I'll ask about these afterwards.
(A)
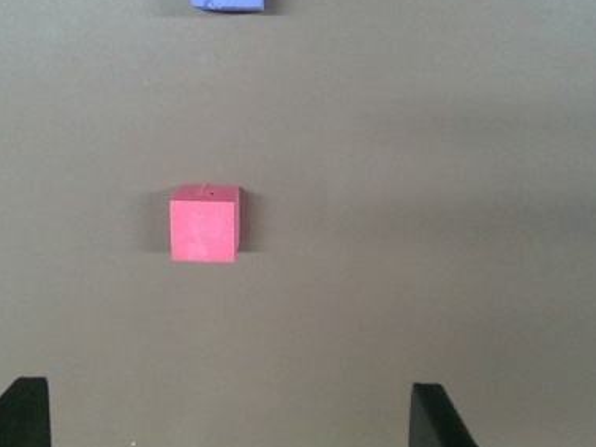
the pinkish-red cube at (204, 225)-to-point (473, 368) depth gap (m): 0.112
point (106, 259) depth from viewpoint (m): 0.636
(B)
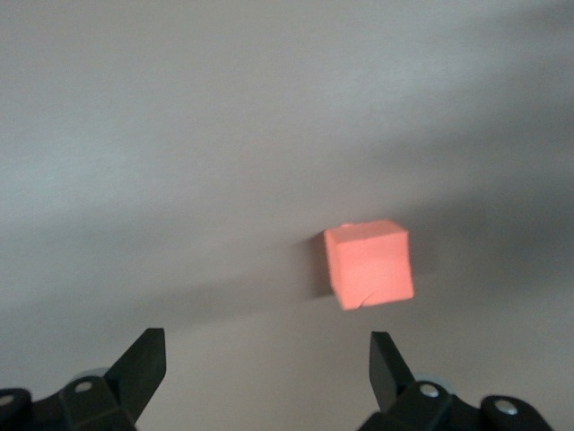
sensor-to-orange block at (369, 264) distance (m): 0.293
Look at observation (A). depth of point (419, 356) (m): 0.673
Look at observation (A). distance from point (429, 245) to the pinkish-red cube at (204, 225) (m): 0.233
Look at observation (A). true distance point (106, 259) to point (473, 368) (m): 0.409
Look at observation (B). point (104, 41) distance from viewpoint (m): 0.304
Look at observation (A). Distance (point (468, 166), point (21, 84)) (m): 0.450
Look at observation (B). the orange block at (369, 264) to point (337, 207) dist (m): 0.072
